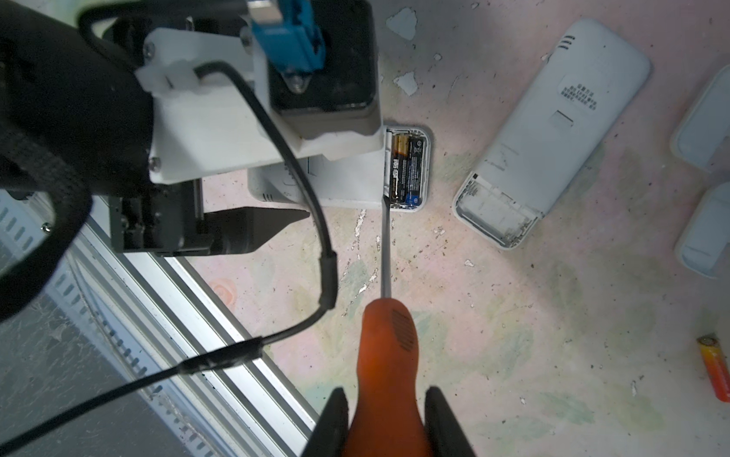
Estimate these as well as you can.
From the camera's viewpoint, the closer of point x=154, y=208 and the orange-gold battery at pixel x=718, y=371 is point x=154, y=208.
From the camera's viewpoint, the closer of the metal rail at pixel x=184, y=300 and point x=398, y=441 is point x=398, y=441.
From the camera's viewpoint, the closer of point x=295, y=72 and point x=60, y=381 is point x=295, y=72.
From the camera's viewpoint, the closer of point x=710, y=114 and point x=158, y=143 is point x=158, y=143.
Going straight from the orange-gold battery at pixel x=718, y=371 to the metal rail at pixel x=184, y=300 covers 416 mm.
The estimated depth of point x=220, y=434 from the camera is 286 mm.
